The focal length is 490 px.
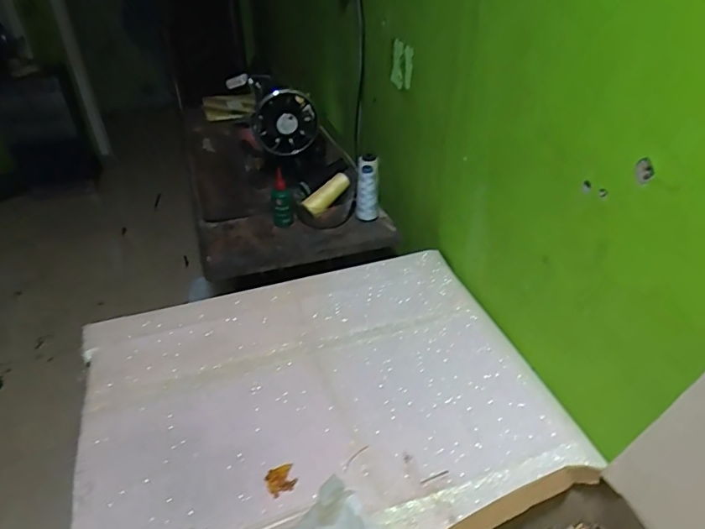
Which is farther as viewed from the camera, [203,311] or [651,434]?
[203,311]

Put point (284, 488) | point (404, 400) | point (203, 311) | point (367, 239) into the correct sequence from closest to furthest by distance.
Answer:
point (284, 488) < point (404, 400) < point (203, 311) < point (367, 239)

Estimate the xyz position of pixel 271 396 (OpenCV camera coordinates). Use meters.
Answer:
(-0.111, 0.181, 0.677)

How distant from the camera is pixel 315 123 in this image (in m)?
1.00

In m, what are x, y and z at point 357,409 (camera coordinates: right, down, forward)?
(0.007, 0.192, 0.654)

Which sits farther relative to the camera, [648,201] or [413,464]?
[413,464]

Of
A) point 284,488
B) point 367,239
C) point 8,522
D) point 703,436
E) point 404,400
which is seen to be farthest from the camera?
point 8,522

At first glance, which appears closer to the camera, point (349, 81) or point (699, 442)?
point (699, 442)

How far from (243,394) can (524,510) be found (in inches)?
15.26

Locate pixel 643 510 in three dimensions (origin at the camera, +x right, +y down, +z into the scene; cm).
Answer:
(25.5, 21.6, 43.3)

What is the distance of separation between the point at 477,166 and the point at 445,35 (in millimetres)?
203

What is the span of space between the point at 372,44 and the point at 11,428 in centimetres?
146.8

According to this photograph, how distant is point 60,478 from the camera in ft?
4.37

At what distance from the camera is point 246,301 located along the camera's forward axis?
82.2 centimetres

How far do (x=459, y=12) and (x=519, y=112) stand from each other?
0.18 metres

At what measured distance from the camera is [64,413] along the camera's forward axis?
146.0 cm

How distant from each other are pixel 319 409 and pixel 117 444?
0.26 meters

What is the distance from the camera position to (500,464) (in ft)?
1.93

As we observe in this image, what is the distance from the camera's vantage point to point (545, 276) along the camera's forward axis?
2.117 ft

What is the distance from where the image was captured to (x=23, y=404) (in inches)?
59.78

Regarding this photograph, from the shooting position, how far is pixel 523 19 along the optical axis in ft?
1.87

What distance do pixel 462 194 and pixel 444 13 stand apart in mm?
271

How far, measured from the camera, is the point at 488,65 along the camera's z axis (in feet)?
2.20
